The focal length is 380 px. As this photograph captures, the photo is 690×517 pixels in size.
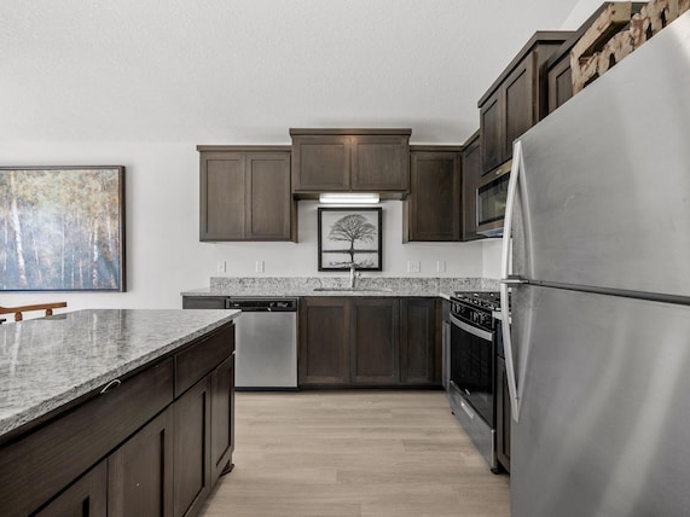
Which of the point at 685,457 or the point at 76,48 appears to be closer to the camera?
the point at 685,457

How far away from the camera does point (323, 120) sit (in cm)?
363

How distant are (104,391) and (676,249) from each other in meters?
1.35

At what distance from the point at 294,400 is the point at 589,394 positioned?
286 centimetres

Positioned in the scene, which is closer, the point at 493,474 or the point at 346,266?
the point at 493,474

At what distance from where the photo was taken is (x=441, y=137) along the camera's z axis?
412 cm

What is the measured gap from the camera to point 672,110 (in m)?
0.67

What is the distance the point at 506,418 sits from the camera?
2043 mm

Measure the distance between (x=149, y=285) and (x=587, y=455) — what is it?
445 cm

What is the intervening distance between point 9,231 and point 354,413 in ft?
14.0

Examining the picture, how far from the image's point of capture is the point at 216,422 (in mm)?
1947

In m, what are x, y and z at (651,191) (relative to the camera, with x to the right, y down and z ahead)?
(0.59, -0.13, 0.72)

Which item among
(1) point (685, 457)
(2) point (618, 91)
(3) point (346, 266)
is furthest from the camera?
(3) point (346, 266)

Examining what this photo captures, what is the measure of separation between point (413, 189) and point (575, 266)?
309 centimetres

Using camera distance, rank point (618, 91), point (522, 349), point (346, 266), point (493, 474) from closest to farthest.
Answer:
point (618, 91) → point (522, 349) → point (493, 474) → point (346, 266)

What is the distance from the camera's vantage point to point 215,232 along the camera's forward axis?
13.1 feet

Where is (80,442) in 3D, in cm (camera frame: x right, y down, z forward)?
(-65, 45, 95)

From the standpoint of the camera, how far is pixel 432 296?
11.9 ft

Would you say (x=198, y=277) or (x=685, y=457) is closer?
(x=685, y=457)

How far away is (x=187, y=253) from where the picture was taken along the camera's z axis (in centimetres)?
436

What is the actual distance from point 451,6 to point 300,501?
9.00ft

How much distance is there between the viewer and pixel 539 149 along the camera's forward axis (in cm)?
114

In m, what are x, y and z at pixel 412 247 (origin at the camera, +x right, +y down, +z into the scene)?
(0.77, -0.13, 4.32)
